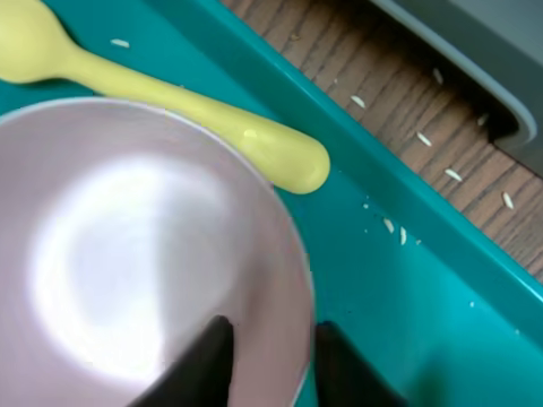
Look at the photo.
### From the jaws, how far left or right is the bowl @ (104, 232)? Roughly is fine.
6 cm to the left

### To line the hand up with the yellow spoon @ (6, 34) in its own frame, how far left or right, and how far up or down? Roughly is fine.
10 cm to the left and 7 cm up

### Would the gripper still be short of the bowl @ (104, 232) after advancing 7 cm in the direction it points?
nope

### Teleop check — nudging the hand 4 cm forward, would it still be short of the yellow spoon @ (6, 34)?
yep

